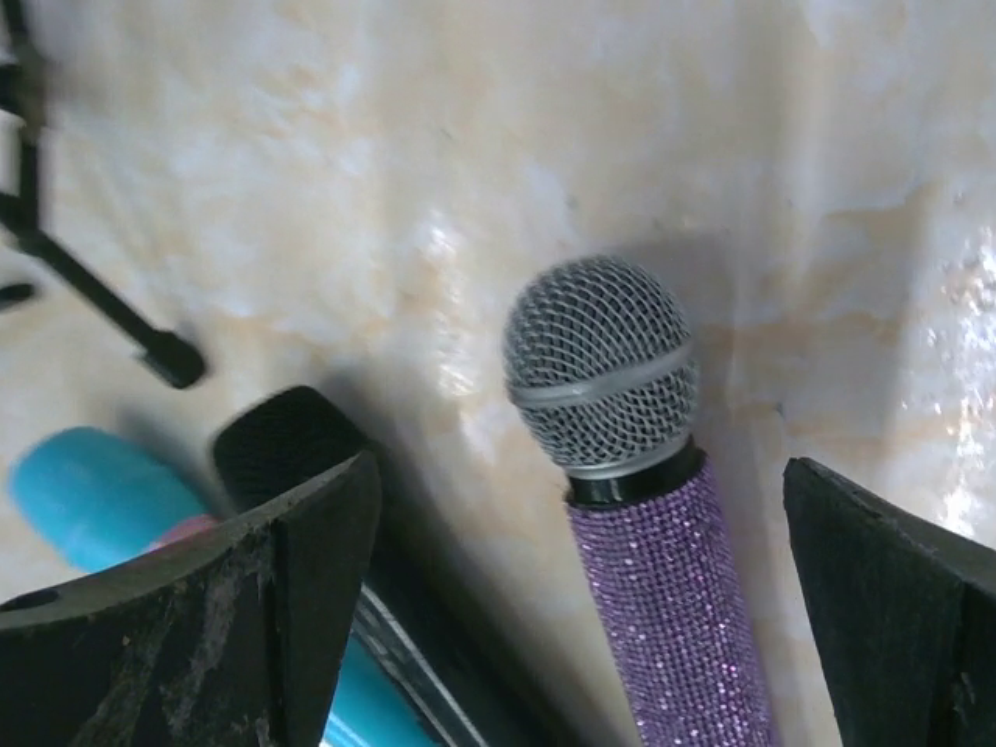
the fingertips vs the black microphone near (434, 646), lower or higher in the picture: higher
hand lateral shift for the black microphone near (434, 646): 4.9 centimeters left
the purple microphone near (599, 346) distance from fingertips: 2.9 centimeters
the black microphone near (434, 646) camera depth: 21.9 centimeters
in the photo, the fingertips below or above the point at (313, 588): above
